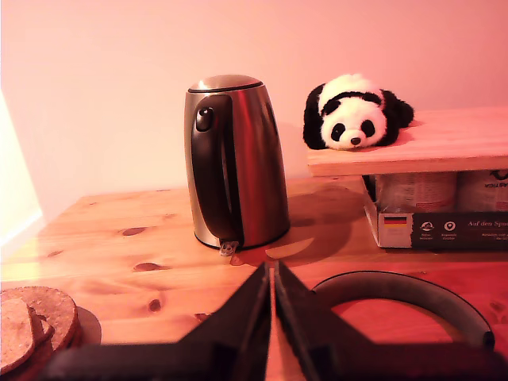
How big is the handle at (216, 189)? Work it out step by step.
Actual span ≈ 18.2 cm
Edge pixels: (209, 96), (221, 241)
Apparent span = √((221 − 209)² + (241 − 96)²) = 145 px
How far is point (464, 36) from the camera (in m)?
0.702
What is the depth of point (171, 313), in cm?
40.7
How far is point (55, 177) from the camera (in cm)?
83.1
